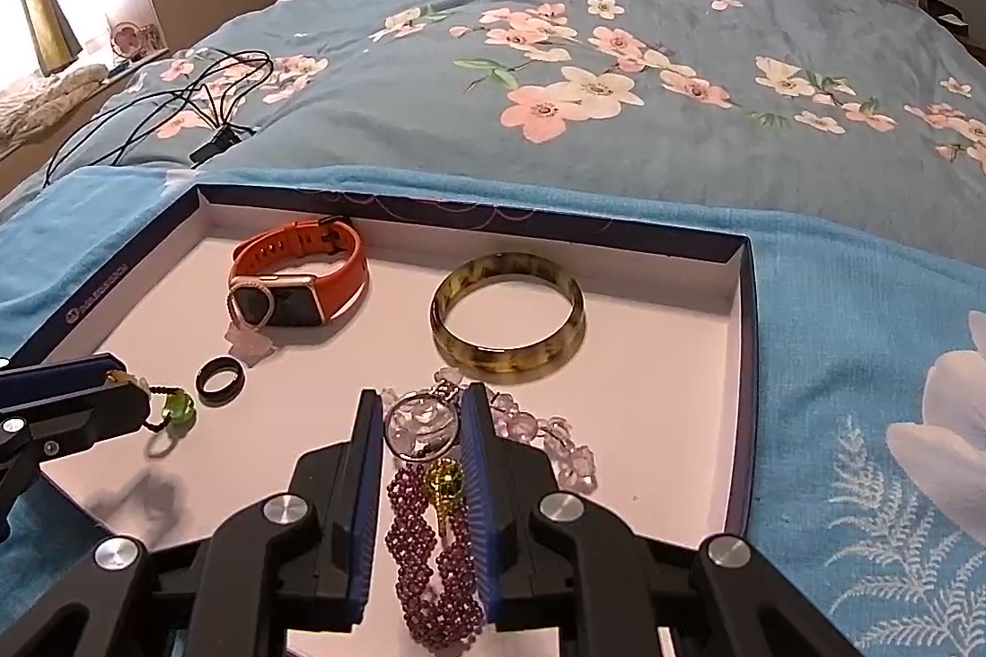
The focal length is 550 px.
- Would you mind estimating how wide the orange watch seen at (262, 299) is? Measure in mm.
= 63
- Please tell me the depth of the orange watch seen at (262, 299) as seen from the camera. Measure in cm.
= 23.3
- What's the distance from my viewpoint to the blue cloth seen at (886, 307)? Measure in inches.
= 6.8
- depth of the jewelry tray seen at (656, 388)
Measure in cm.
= 18.2
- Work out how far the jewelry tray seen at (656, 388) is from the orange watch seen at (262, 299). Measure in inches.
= 6.5
